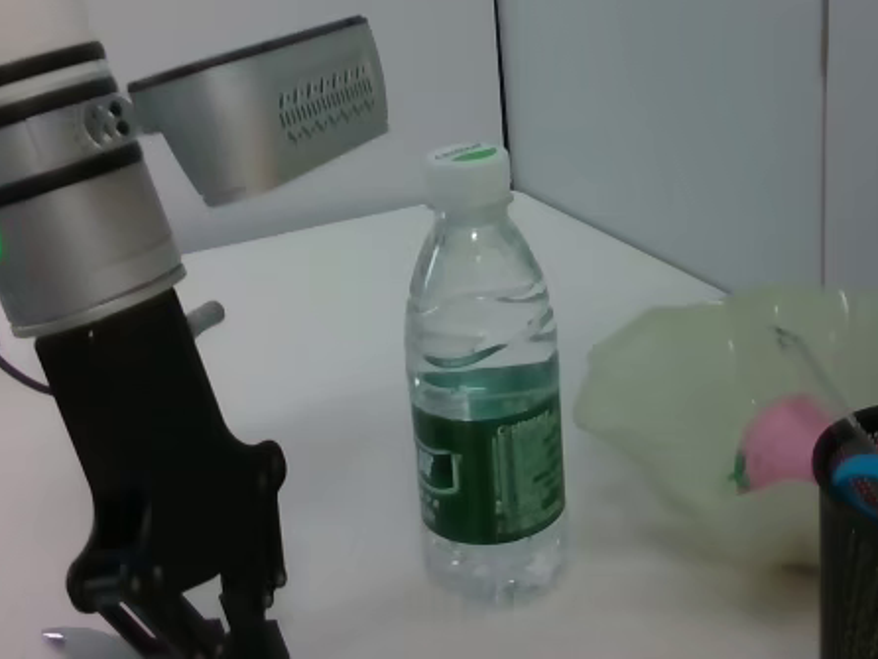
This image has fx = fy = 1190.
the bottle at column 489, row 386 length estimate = 18 centimeters.
